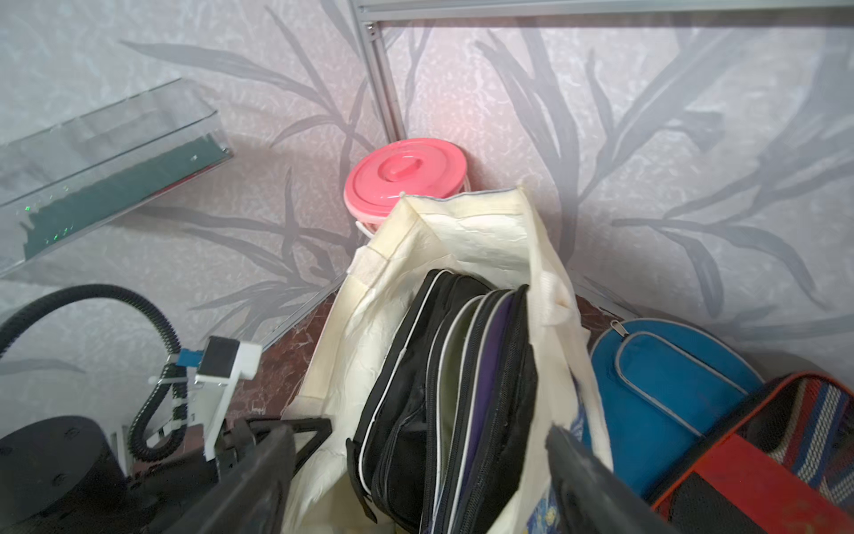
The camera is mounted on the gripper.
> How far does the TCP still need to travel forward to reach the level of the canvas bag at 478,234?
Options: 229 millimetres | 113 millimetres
229 millimetres
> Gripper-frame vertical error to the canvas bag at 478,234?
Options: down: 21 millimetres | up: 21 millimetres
down: 21 millimetres
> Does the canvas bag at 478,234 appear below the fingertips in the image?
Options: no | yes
no
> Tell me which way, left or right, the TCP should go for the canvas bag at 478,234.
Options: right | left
right
